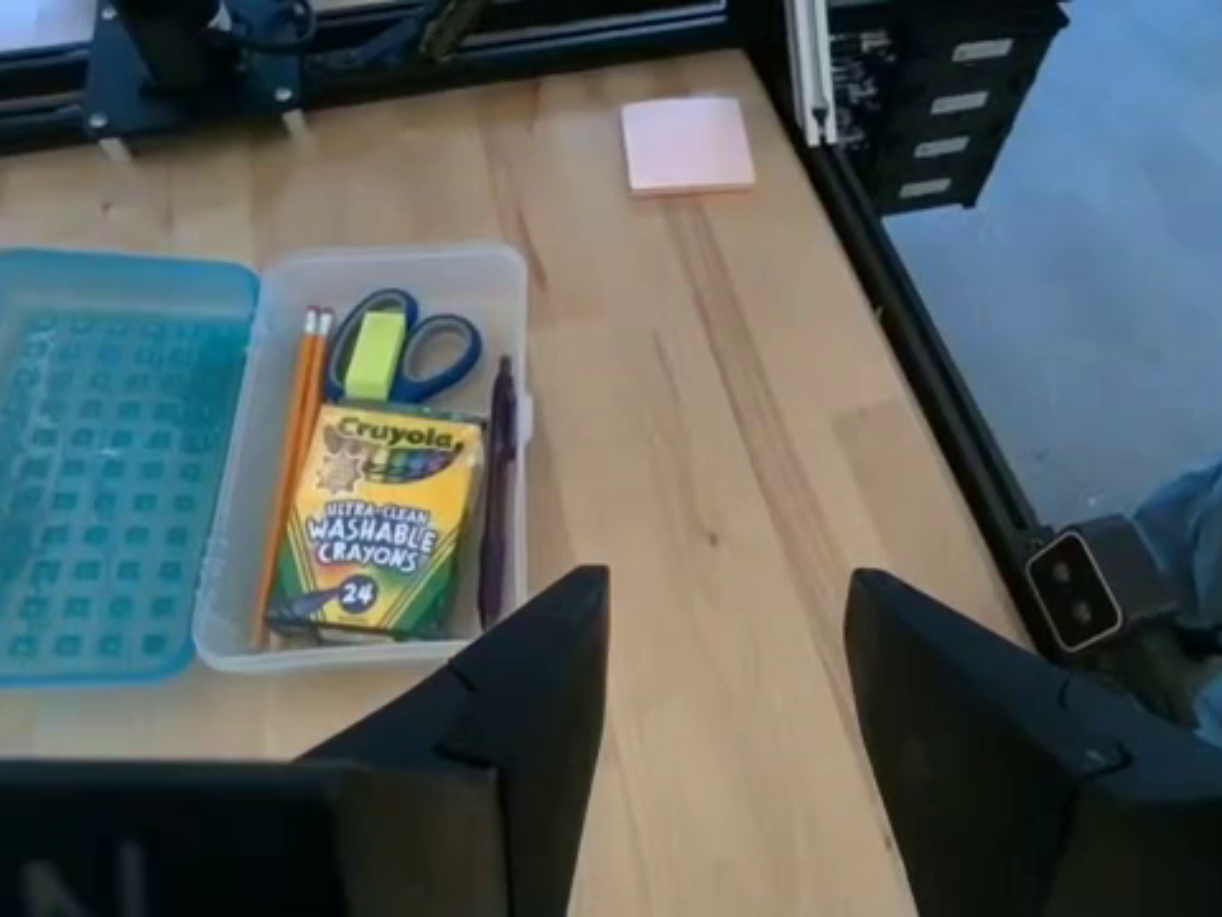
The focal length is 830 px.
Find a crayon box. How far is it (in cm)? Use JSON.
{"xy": [378, 531], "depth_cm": 34.5}
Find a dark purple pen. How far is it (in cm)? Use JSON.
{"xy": [500, 485], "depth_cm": 38.1}
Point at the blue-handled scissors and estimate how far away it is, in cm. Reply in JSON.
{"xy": [416, 347], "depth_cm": 42.5}
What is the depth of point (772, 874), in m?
0.32
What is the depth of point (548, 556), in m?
0.38
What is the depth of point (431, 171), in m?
0.50
